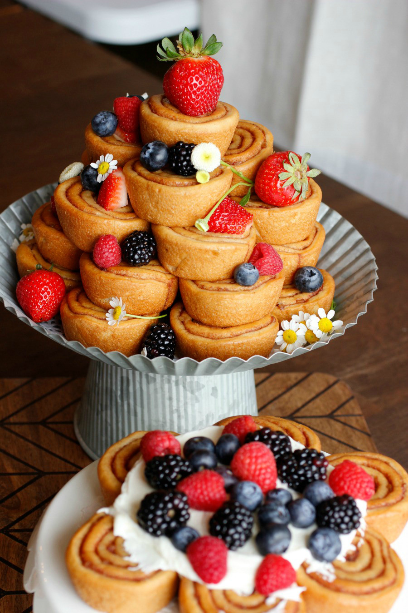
<question>Find the real distance, not the image one, between the blackberry at 163,512 and the point at 103,155.</question>
<answer>25.8 cm</answer>
<question>The cinnamon roll at 222,338 and the raspberry at 255,465: which is further from the camera?</question>
<answer>the cinnamon roll</answer>
<question>How much distance separates the camera from the sliced strawberry at 113,191?</question>
<answer>67.1 cm</answer>
<question>Under 46 cm from the camera, the point at 269,405? (yes/no)</question>
<answer>no</answer>
